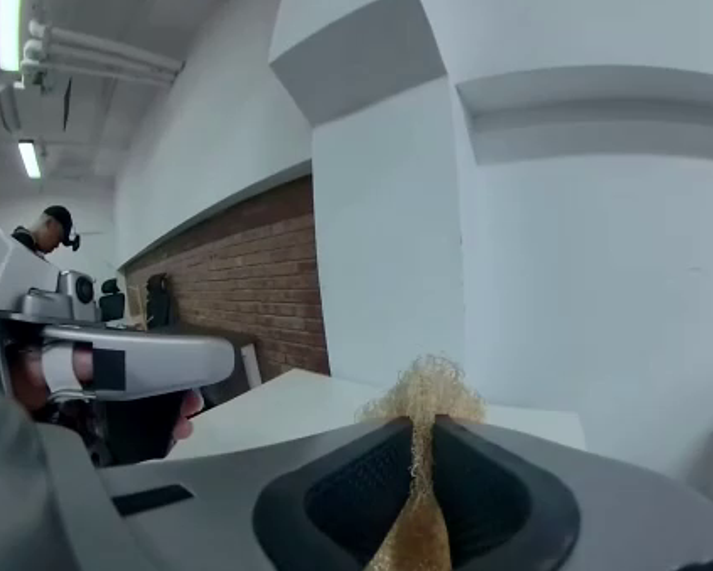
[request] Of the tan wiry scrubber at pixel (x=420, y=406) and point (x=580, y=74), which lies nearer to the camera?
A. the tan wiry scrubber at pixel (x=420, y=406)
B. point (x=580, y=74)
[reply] A
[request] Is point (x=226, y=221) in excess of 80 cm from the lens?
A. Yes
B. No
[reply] A
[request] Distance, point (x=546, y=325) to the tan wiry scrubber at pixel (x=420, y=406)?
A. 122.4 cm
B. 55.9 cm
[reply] B
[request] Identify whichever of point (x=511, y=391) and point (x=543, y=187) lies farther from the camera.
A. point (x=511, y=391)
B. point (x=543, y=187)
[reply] A
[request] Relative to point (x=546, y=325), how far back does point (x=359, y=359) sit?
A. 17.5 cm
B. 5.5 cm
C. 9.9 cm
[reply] A
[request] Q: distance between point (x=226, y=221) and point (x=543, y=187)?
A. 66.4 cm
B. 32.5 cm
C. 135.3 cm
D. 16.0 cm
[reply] C
